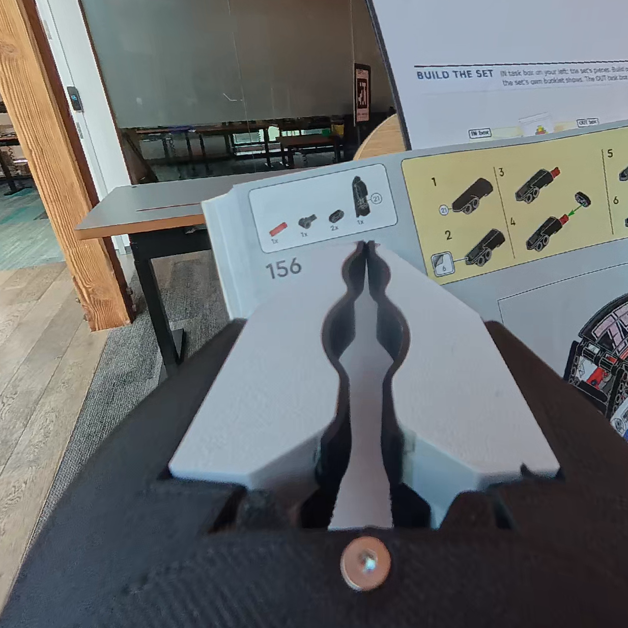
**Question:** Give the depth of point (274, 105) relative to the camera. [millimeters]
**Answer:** 3311 mm

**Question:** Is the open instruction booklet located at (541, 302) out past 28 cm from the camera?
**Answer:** no

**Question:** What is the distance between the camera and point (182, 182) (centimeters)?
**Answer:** 186.2 cm

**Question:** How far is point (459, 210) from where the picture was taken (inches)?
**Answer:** 6.5 in

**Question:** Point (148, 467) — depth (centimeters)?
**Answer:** 7.1 cm

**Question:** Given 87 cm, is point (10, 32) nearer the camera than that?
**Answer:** no

